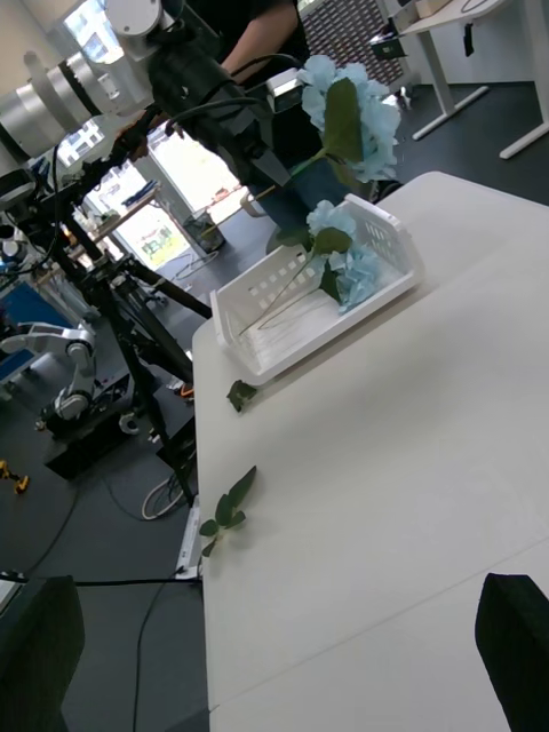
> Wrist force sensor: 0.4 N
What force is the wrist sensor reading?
The wrist force sensor reads 0.4 N.
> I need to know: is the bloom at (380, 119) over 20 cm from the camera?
Yes
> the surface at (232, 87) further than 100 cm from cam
No
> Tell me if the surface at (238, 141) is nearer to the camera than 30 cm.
No
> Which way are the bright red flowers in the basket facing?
The flowers are light blue, not red.
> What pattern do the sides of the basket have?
Rows of small cut-out holes
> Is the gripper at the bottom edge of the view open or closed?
The gripper is open, with its two fingers wide apart.
